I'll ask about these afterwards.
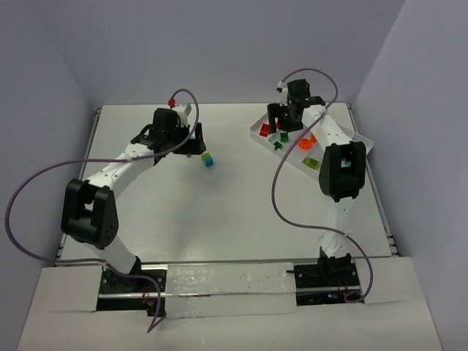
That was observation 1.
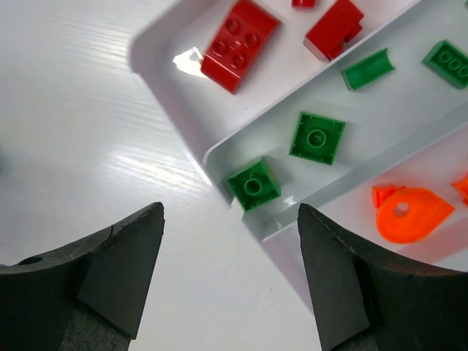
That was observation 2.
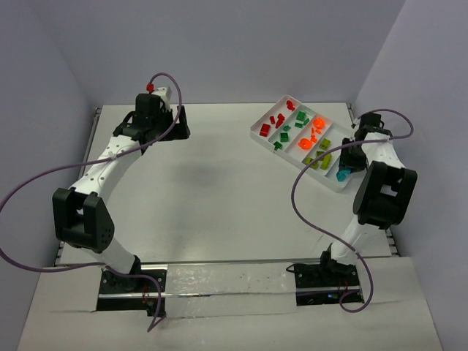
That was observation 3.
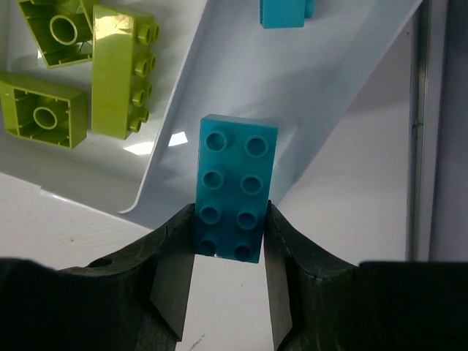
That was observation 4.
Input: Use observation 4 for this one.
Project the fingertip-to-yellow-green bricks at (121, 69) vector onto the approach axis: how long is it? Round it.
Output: Approximately 5 cm.
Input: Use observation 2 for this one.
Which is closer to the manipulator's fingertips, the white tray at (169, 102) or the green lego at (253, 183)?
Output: That would be the green lego.
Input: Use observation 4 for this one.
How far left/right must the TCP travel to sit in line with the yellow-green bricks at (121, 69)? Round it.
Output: Approximately 5 cm left.
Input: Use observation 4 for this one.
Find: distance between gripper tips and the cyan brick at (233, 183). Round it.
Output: The gap is 3 cm.
